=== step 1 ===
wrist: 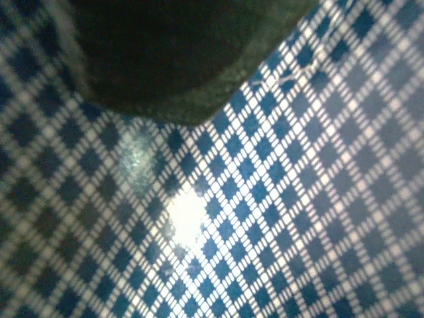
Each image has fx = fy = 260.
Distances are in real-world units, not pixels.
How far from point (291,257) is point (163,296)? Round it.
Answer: 2cm.
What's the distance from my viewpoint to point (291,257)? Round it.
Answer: 3cm.
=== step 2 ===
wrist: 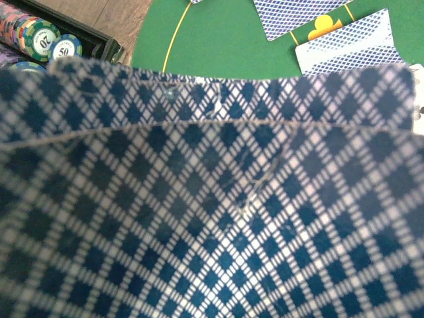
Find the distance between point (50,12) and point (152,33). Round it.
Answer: 10cm.
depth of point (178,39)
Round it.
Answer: 27cm.
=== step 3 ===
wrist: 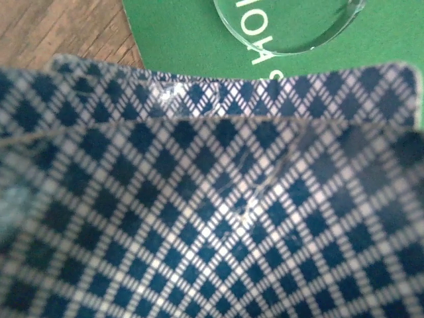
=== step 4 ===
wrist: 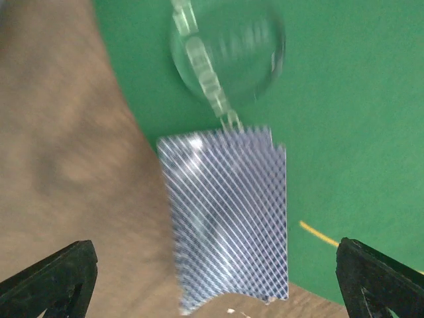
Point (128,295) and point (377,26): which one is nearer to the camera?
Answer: Point (377,26).
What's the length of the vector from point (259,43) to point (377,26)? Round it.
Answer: 6cm.
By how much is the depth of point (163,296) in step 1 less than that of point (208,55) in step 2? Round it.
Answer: 22cm.
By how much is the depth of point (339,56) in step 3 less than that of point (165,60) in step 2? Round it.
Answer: 16cm.
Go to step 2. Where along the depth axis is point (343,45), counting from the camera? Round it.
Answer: 24cm.
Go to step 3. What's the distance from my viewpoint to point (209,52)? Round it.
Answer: 11cm.
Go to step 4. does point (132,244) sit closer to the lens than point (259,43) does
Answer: Nope.
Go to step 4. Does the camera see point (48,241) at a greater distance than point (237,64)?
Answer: Yep.
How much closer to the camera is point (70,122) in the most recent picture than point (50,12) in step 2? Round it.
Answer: 10cm.
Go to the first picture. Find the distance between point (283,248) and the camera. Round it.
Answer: 3cm.
